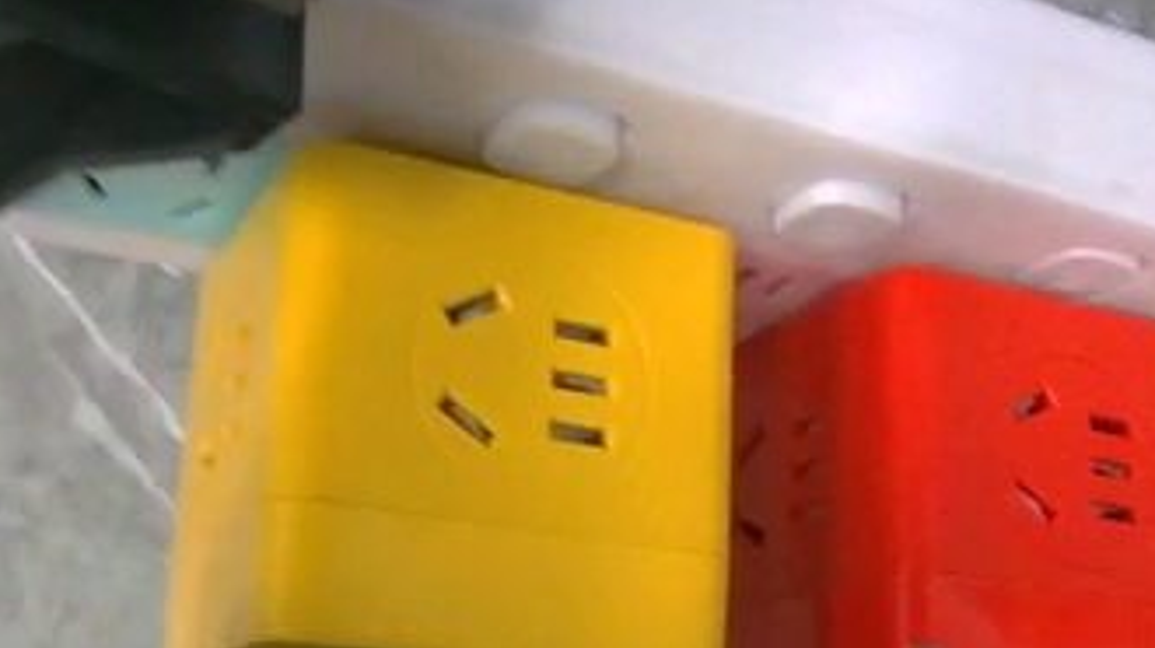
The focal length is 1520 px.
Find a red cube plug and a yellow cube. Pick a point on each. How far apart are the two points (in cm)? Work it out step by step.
Red cube plug: pixel (978, 506), depth ≈ 20.4 cm
Yellow cube: pixel (453, 471), depth ≈ 17.3 cm
Gap in the image plane ≈ 7.0 cm
Depth gap = 20.4 - 17.3 = 3.1 cm
Distance = √(gap in the image plane² + depth gap²) = √(7.0² + 3.1²) = 7.7 cm
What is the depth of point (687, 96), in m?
0.175
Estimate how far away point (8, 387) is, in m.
0.327
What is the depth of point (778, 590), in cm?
22.0
